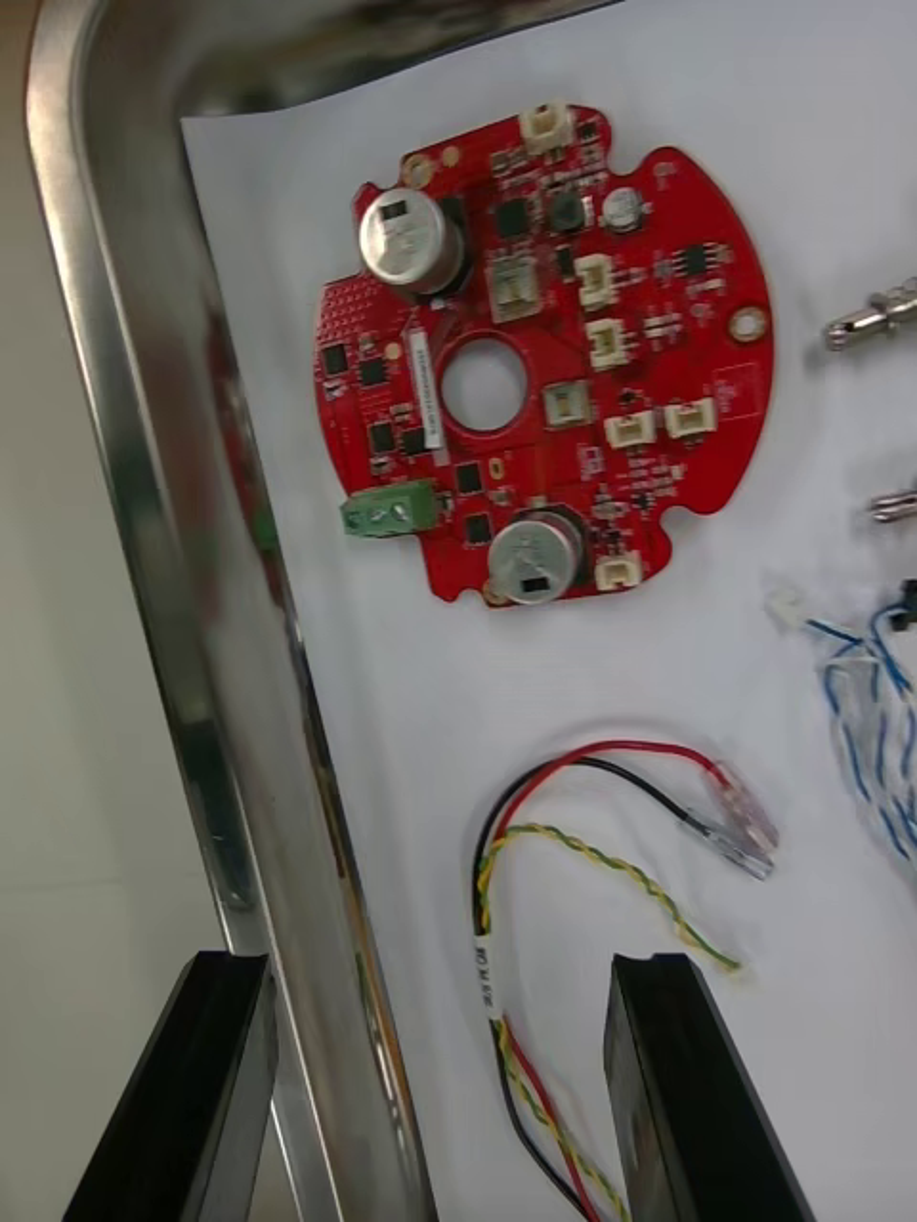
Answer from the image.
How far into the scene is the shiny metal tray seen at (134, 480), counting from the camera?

14.0 centimeters

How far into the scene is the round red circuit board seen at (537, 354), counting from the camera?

14.5 centimeters

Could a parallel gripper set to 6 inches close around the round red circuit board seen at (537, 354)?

yes

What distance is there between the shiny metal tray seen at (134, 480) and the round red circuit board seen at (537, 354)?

8.0 centimeters

